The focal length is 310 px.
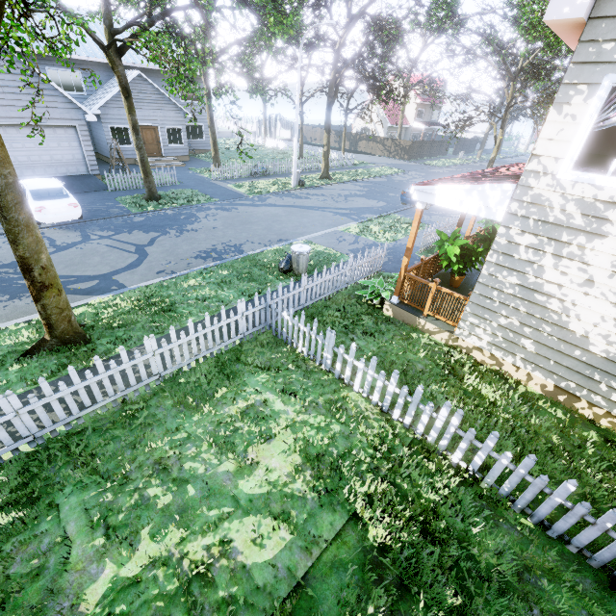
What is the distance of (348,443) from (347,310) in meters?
4.26

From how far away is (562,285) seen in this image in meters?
5.69

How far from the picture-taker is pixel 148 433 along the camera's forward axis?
512 centimetres

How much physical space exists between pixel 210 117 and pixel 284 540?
24.6m

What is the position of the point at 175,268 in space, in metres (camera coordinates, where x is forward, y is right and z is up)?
(10.66, -4.58, 1.38)

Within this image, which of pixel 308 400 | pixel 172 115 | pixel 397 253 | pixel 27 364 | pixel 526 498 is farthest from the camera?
pixel 172 115

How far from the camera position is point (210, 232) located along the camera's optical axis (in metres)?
13.6

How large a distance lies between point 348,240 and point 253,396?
9647mm

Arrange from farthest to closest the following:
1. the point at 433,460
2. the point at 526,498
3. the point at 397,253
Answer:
the point at 397,253 → the point at 433,460 → the point at 526,498

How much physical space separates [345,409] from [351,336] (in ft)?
7.64

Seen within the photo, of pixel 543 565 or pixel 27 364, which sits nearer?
pixel 543 565

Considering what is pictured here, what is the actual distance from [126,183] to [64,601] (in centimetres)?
1938

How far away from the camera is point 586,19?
14.4 ft

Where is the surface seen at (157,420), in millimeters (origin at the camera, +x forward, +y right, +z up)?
(5480, -2680, -1995)

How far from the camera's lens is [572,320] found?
5.77 metres

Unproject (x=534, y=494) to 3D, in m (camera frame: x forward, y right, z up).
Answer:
(4.30, 3.17, -2.60)

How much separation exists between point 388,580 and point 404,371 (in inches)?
148

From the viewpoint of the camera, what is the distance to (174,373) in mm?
6473

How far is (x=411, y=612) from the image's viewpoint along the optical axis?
3.60 m

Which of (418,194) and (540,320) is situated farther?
(418,194)

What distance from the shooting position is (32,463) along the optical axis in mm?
4645

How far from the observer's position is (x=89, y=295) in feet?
29.1

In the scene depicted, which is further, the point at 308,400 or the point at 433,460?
the point at 308,400
